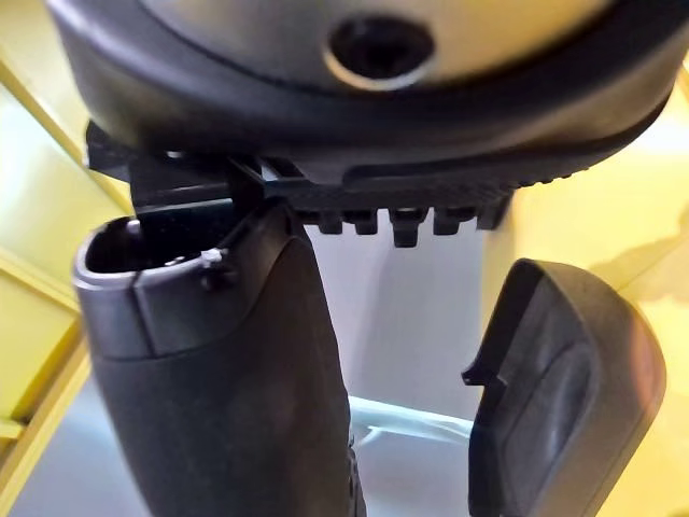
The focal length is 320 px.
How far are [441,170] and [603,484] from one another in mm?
167

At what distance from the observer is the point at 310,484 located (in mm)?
72

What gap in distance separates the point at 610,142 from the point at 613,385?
0.415 feet

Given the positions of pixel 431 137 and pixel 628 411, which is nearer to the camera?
pixel 431 137

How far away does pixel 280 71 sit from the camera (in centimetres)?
4.8

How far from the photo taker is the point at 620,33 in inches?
1.81

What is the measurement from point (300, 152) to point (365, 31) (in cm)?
2.3

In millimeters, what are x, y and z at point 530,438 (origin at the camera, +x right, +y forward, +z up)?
(107, 195, -104)

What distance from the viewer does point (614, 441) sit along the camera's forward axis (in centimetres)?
14.0

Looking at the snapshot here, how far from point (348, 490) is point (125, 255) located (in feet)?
0.28

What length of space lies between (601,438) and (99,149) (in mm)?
205

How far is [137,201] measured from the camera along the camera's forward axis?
0.06 meters

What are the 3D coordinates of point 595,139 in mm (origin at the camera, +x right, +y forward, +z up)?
(47, 62, 24)

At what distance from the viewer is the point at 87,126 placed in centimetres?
6.3

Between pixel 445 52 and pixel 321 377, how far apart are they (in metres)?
0.07

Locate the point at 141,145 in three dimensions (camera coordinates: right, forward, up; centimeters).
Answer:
(-4.0, 6.3, 2.3)

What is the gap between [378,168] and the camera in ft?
0.23

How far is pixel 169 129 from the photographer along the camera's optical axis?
0.06 metres

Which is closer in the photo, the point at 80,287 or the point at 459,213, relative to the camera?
the point at 80,287

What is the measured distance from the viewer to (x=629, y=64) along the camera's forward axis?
48mm

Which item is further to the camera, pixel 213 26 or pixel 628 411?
pixel 628 411
